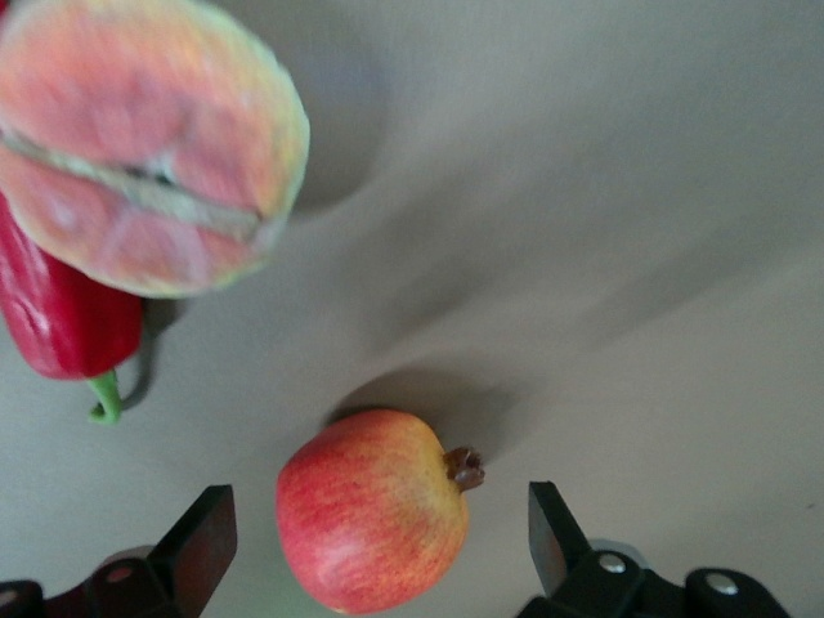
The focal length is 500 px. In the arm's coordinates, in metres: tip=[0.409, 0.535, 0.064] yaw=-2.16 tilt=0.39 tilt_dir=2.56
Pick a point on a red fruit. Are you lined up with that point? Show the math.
Red fruit: at (370, 502)
Going straight down, the gripper lands at: (386, 420)
Offset right in the image ≈ -0.005 m
Offset up in the image ≈ -0.011 m
Image right, in the arm's axes = (cos(yaw), sin(yaw)) = (cos(-2.16), sin(-2.16)) = (-0.556, -0.831)
Image up, in the arm's axes = (-sin(yaw), cos(yaw)) = (0.831, -0.556)
Move = offset right × image right + offset up × image up = -0.005 × (-0.556, -0.831) + (-0.011) × (0.831, -0.556) = (-0.006, 0.010) m
Goal = tip + move = (0.409, 0.535) + (-0.006, 0.010) = (0.403, 0.545) m
Distance to move = √((-0.006)² + 0.010²) = 0.012 m
Lined up (within 0.02 m)? 0.012 < 0.02, so yes
